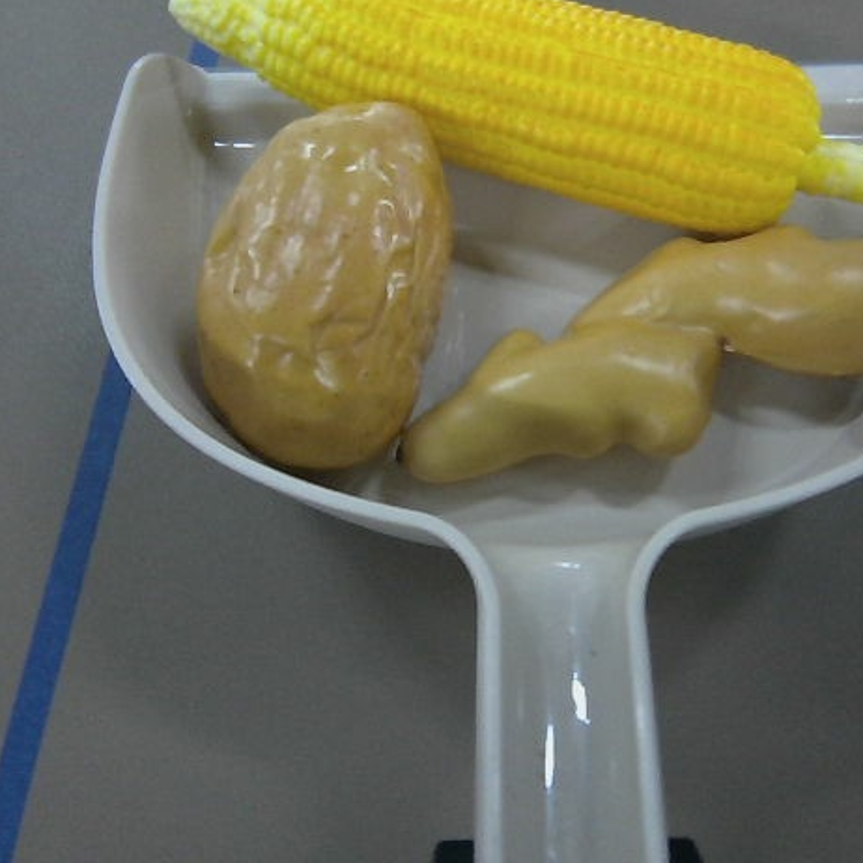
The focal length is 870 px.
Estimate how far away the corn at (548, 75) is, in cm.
22.6
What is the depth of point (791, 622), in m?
0.250
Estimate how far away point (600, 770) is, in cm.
14.7
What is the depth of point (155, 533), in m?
0.264
